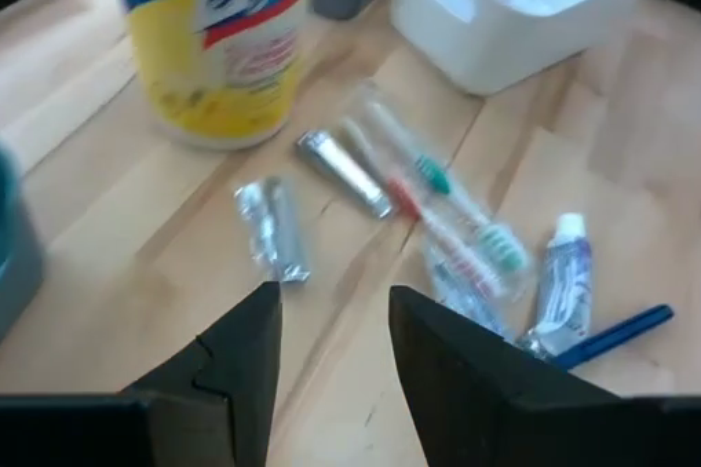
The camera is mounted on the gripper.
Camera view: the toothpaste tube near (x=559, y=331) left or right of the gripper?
right
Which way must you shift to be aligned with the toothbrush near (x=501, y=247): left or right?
right
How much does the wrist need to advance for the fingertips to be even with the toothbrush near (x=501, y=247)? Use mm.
164
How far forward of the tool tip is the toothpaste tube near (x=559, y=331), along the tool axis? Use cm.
12.5
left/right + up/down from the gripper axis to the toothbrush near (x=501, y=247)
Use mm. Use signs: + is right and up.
120, -55
